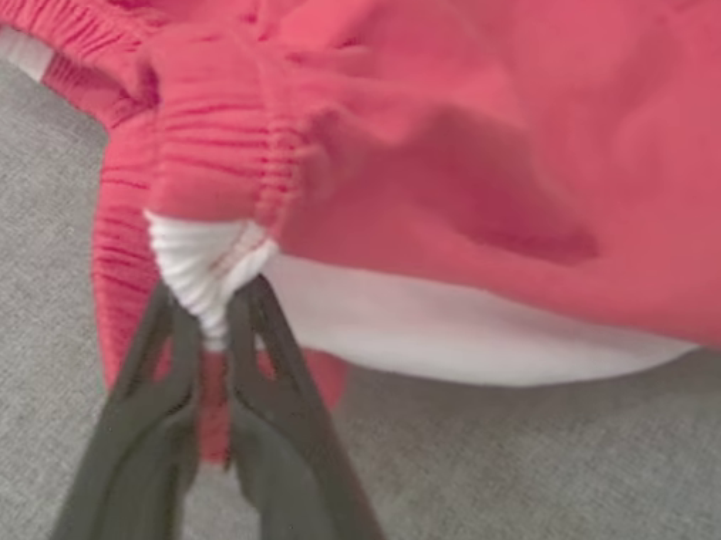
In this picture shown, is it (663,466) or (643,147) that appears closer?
(663,466)

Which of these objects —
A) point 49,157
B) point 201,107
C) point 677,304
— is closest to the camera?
point 201,107

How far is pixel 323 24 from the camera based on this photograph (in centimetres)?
11.4

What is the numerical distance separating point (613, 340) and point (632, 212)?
0.135 ft

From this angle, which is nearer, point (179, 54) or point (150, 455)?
point (150, 455)

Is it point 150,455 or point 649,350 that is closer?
point 150,455

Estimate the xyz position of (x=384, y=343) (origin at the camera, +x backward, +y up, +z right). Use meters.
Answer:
(-0.126, -0.013, 0.004)

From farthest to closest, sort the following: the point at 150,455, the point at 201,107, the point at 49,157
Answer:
the point at 49,157 → the point at 201,107 → the point at 150,455

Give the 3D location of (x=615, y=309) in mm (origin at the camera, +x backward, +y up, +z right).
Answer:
(-148, -7, 48)

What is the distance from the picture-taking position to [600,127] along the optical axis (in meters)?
0.199

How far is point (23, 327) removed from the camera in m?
0.164

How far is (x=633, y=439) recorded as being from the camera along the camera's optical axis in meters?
0.173

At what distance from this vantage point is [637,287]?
0.155 meters

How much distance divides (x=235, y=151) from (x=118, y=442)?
0.130ft

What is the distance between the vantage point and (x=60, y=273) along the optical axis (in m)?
0.172

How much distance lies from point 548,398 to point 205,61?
0.380ft

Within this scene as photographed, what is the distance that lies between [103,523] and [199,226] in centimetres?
3.9

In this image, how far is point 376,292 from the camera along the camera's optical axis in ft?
0.401

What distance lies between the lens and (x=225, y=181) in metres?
0.087

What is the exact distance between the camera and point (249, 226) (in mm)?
90

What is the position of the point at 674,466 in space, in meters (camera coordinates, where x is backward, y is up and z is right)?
(-0.172, -0.043, 0.068)

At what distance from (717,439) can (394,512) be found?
7.6 cm

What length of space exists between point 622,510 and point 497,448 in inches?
1.11
